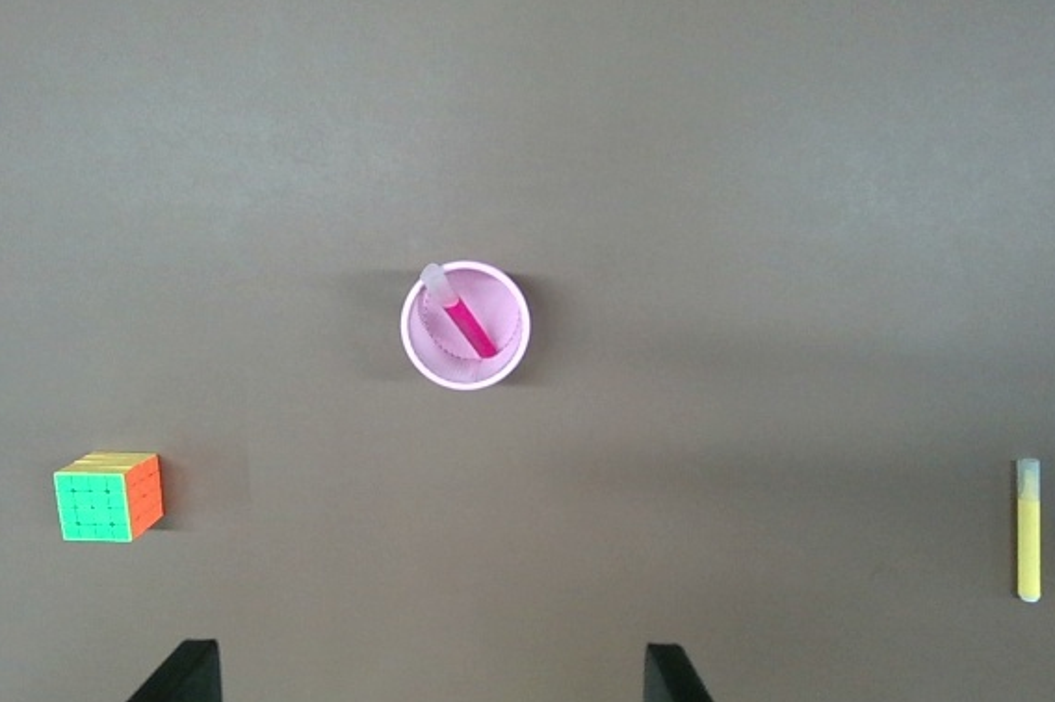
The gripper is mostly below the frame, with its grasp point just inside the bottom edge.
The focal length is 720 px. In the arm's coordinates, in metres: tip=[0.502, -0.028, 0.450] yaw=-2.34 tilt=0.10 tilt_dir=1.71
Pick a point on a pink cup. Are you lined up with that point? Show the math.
Pink cup: pixel (487, 301)
Going straight down, the gripper lands at: (501, 399)
Gap right in the image ~ -0.010 m
Gap up in the image ~ 0.082 m
Image right, in the arm's axes = (cos(yaw), sin(yaw)) = (cos(-2.34), sin(-2.34)) = (-0.696, -0.718)
Image up, in the arm's axes = (-sin(yaw), cos(yaw)) = (0.718, -0.696)
Move = gap right * image right + gap up * image up = -0.010 * (-0.696, -0.718) + 0.082 * (0.718, -0.696) = (0.066, -0.050) m
Target = tip + move = (0.502, -0.028) + (0.066, -0.050) = (0.568, -0.078) m
Distance to move = sqrt(0.066**2 + (-0.050)**2) = 0.083 m
Lined up (within 0.02 m)? 0.083 >= 0.02, so no
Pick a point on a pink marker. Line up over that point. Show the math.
Pink marker: pixel (433, 277)
Going straight down, the gripper lands at: (501, 399)
Gap right in the image ~ -0.041 m
Gap up in the image ~ 0.100 m
Image right, in the arm's axes = (cos(yaw), sin(yaw)) = (cos(-2.34), sin(-2.34)) = (-0.696, -0.718)
Image up, in the arm's axes = (-sin(yaw), cos(yaw)) = (0.718, -0.696)
Move = gap right * image right + gap up * image up = -0.041 * (-0.696, -0.718) + 0.100 * (0.718, -0.696) = (0.100, -0.040) m
Target = tip + move = (0.502, -0.028) + (0.100, -0.040) = (0.602, -0.068) m
Distance to move = sqrt(0.100**2 + (-0.040)**2) = 0.108 m
Lined up already (within 0.02 m)? 0.108 >= 0.02, so no
